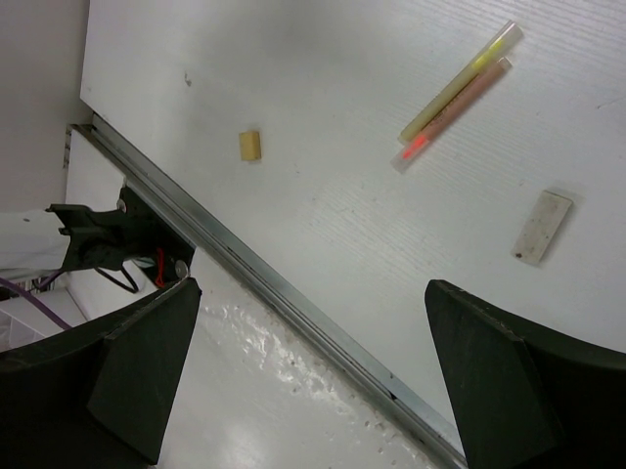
the spot at pixel (583, 118) depth (from camera) ... 26.4 cm
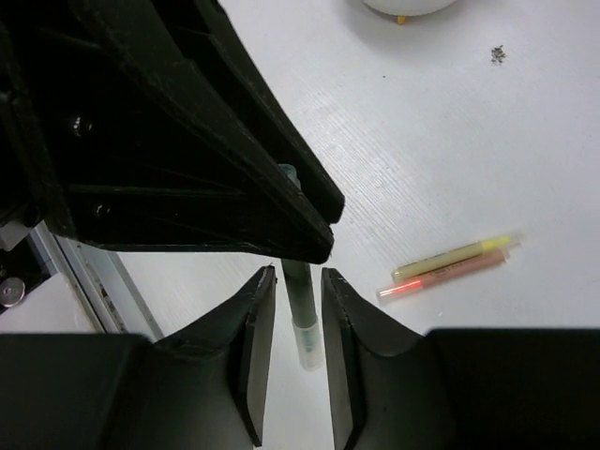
the spot at pixel (297, 65) depth (from camera) ... 40.3 cm
